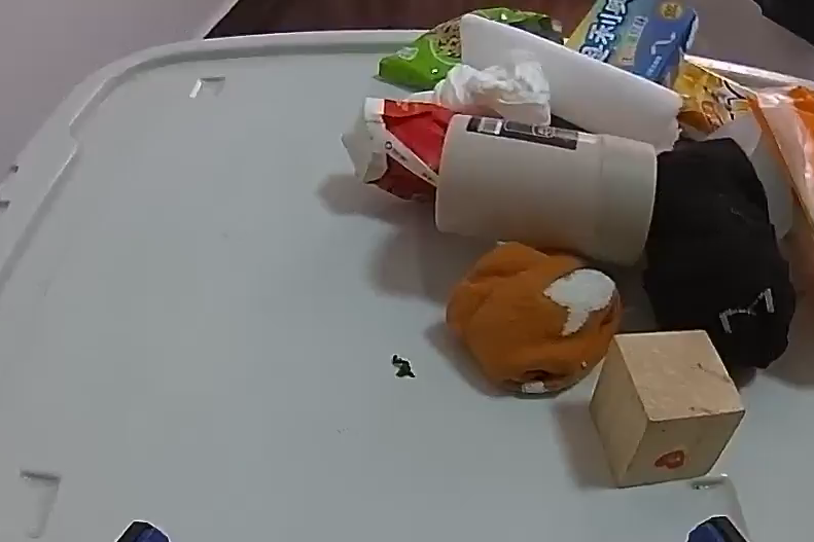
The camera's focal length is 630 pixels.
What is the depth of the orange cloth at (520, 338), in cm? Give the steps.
Physical size ≈ 5.1 cm
Endpoints: (497, 386), (563, 254)
Size in the image = √((563 − 497)² + (386 − 254)²) = 148 px
Depth = focal length × physical size ÷ size in the image = 630 × 5.1 ÷ 148 = 21.7 cm
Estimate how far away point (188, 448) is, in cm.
19.3
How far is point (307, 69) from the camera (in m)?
0.374
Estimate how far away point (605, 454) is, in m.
0.199
